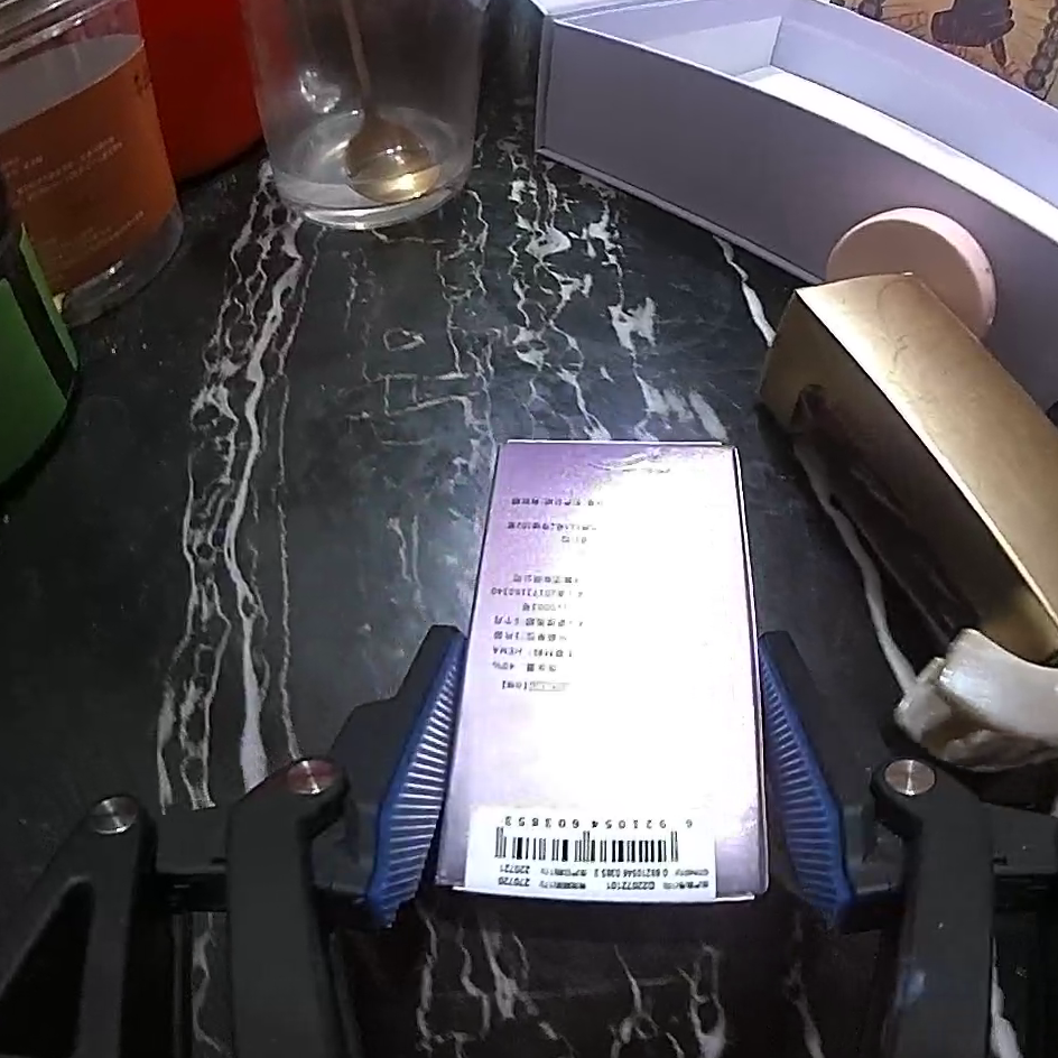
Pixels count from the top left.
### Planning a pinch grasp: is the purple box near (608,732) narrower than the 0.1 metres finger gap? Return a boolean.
True

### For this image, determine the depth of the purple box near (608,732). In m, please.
0.102

